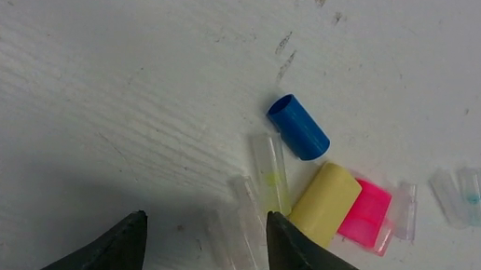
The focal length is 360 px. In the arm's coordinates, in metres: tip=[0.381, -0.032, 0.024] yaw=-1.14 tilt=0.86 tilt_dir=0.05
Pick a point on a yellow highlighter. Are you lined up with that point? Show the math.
Yellow highlighter: at (320, 212)
Spot straight below the gripper: (199, 213)
Gap right in the image: about 0.054 m
Gap up in the image: about -0.002 m
Image right, in the arm's axes = (cos(yaw), sin(yaw)) = (cos(-1.14), sin(-1.14)) = (0.418, -0.909)
Image up, in the arm's axes = (-sin(yaw), cos(yaw)) = (0.909, 0.418)
Move = gap right * image right + gap up * image up = 0.054 * (0.418, -0.909) + (-0.002) * (0.909, 0.418) = (0.021, -0.050) m
New position = tip + move = (0.381, -0.032) + (0.021, -0.050) = (0.402, -0.082) m
Length of the move = sqrt(0.021^2 + (-0.050)^2) = 0.054 m
Lined up (within 0.02 m)? 0.054 >= 0.02, so no
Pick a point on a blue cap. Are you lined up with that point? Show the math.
Blue cap: at (307, 141)
Spot straight below the gripper: (199, 213)
Gap right in the image: about 0.049 m
Gap up in the image: about 0.032 m
Image right, in the arm's axes = (cos(yaw), sin(yaw)) = (cos(-1.14), sin(-1.14)) = (0.418, -0.909)
Image up, in the arm's axes = (-sin(yaw), cos(yaw)) = (0.909, 0.418)
Move = gap right * image right + gap up * image up = 0.049 * (0.418, -0.909) + 0.032 * (0.909, 0.418) = (0.050, -0.031) m
New position = tip + move = (0.381, -0.032) + (0.050, -0.031) = (0.431, -0.063) m
Length of the move = sqrt(0.050^2 + (-0.031)^2) = 0.059 m
Lined up (within 0.02 m)? 0.059 >= 0.02, so no
